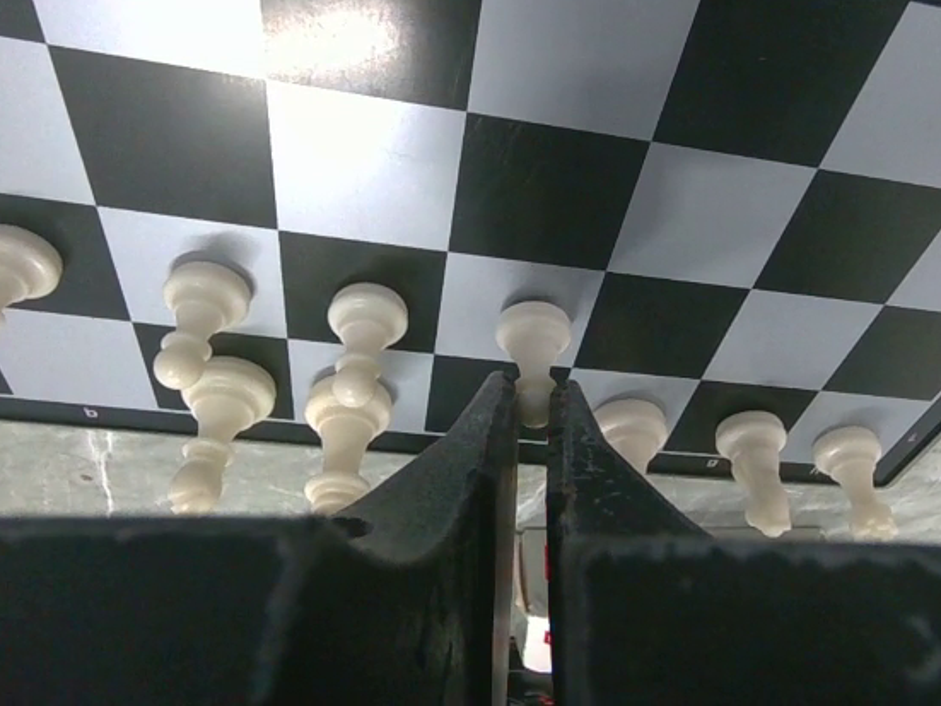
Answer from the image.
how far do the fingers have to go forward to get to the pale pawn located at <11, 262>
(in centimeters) About 0.8 cm.
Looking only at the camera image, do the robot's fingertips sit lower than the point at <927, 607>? No.
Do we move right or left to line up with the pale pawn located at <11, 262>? Left.
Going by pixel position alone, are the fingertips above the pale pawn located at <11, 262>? No.
